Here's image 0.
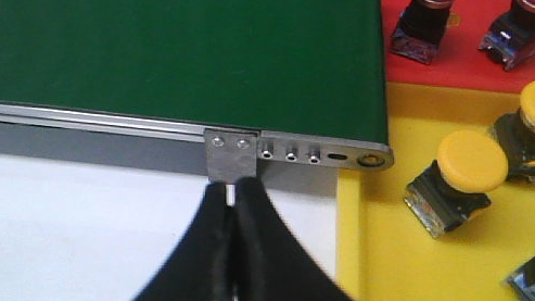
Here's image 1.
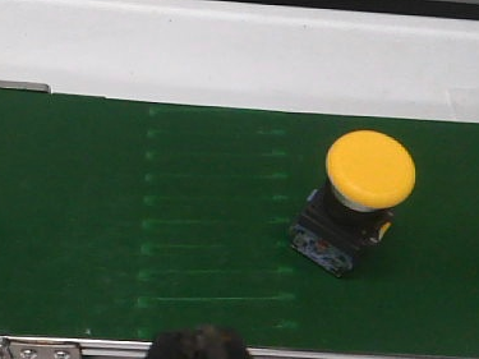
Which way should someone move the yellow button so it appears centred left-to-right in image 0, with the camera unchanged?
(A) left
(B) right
A
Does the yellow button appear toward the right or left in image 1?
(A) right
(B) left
A
